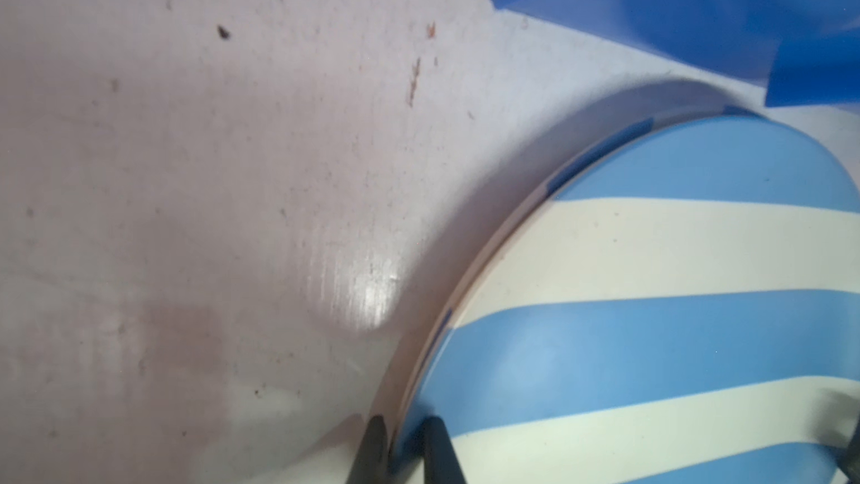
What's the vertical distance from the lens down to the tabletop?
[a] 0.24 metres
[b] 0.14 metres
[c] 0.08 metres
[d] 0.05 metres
[c]

